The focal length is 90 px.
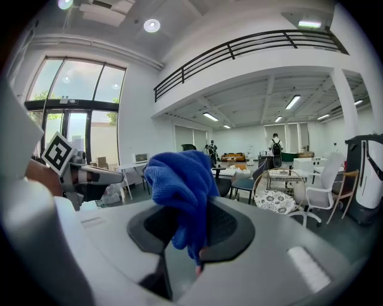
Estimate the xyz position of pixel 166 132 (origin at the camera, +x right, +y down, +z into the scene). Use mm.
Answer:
(-1148, -800, 3755)

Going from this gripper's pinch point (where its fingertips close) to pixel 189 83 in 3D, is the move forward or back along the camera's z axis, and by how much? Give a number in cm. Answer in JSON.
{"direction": "forward", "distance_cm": 183.7}

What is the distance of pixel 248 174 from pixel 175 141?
3.38m

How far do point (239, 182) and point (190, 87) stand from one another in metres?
2.31

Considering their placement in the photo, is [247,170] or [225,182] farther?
[247,170]

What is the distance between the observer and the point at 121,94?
2255mm

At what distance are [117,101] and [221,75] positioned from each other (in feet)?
10.89

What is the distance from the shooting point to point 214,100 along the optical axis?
2.76 meters

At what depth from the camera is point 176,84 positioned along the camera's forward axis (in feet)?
7.94

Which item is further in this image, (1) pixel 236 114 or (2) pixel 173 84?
(1) pixel 236 114

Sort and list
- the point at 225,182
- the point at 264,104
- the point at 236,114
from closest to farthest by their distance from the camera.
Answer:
1. the point at 225,182
2. the point at 264,104
3. the point at 236,114

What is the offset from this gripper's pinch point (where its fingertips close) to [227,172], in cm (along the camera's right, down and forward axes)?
(70.4, 37.2, 163.8)

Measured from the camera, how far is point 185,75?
7.233 ft

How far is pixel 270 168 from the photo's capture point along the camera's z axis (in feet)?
9.84

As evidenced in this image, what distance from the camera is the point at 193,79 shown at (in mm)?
1877

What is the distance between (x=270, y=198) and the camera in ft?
2.24

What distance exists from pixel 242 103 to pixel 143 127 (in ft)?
12.27

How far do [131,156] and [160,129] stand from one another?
1.55 m

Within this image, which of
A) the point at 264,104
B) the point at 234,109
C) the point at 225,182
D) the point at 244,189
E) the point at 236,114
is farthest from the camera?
the point at 236,114

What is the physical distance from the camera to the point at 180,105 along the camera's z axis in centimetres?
302.0

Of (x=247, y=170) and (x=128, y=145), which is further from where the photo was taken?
(x=247, y=170)

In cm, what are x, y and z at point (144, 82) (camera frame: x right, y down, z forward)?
(-194.0, -276.3, 280.8)

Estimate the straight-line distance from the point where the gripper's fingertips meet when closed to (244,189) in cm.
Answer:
131.4

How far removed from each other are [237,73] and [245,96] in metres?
1.41

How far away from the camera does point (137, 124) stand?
2774mm

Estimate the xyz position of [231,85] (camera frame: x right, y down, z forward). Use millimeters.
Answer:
(974, -1694, 1920)

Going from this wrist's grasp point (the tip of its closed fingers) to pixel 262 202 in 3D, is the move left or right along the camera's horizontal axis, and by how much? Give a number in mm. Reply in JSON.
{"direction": "right", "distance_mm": 652}
